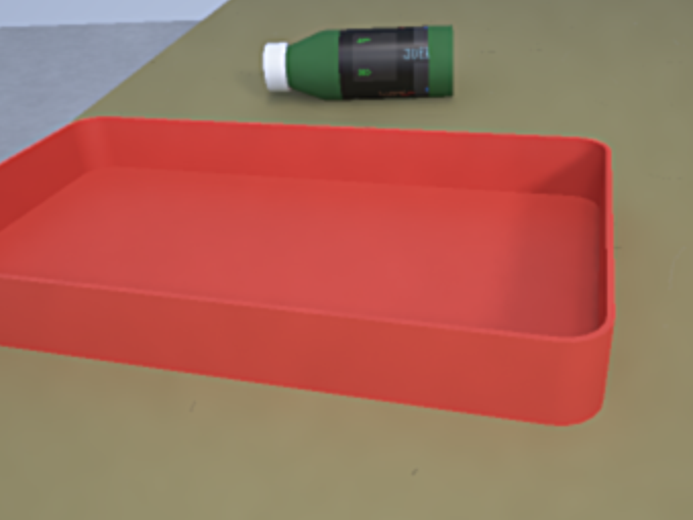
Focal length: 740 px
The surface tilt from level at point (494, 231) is 0°.
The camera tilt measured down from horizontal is 30°.
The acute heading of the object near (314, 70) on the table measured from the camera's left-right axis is 5°.
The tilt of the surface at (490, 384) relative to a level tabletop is 90°.
